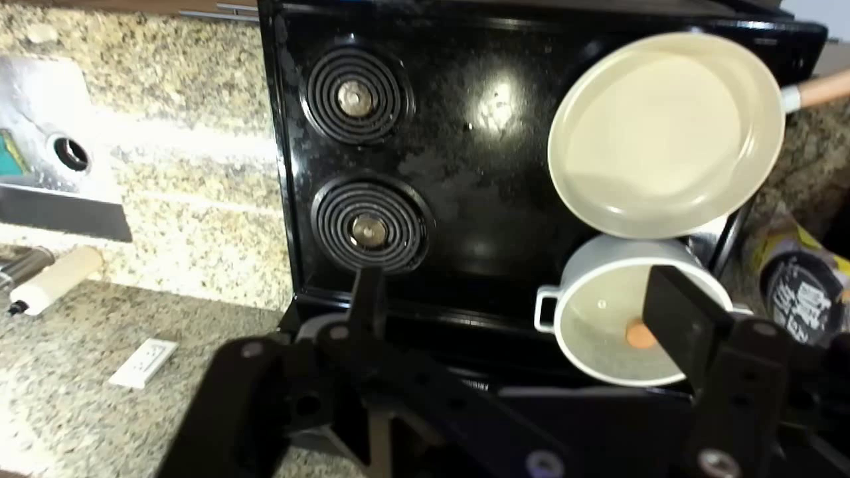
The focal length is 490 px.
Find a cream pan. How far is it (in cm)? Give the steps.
Pixel: (657, 139)
Edge pixels: (615, 50), (759, 187)
Span in pixels = sqrt((759 - 615)^2 + (187 - 50)^2) = 199 px
True span ≈ 26.8 cm
Distance = focal length * true span / span in pixels = 490 * 26.8 / 199 = 66.0 cm
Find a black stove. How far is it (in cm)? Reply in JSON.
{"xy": [478, 200], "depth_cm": 81.7}
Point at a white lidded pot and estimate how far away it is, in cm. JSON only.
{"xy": [598, 318], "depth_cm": 78.8}
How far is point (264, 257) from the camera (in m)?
1.025
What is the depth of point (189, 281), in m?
1.098
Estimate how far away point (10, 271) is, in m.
1.073
